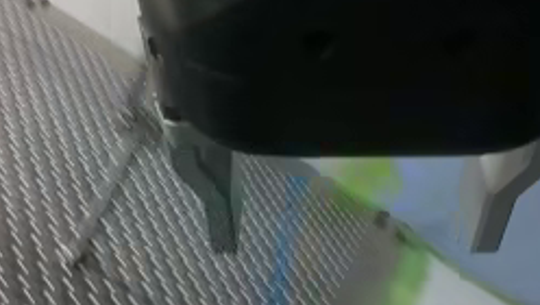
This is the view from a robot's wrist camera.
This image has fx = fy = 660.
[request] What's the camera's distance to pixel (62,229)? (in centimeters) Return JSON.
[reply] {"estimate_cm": 48}
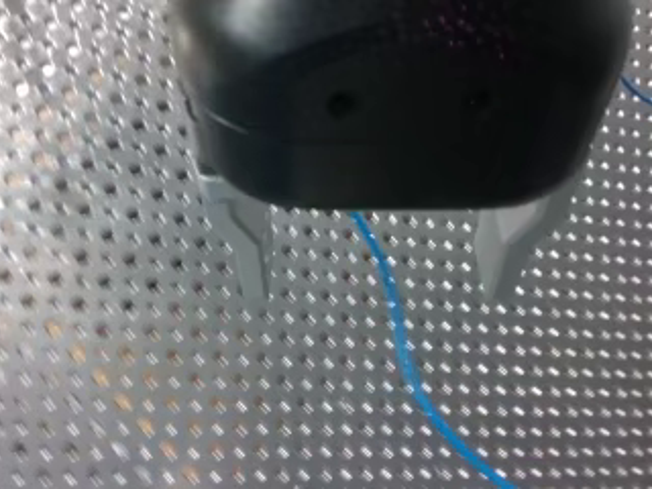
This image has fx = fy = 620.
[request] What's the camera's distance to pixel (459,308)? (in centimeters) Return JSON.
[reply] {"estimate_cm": 44}
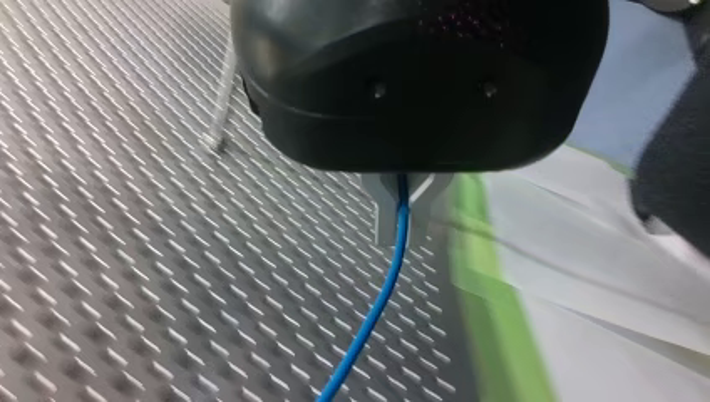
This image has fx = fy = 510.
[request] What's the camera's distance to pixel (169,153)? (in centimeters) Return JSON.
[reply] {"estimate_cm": 36}
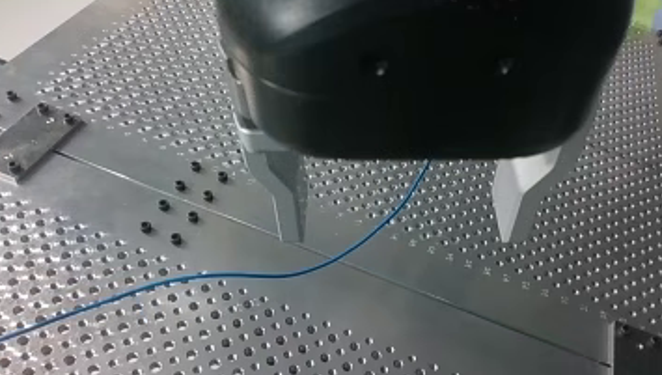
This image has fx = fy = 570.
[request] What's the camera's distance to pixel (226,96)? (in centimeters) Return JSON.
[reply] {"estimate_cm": 68}
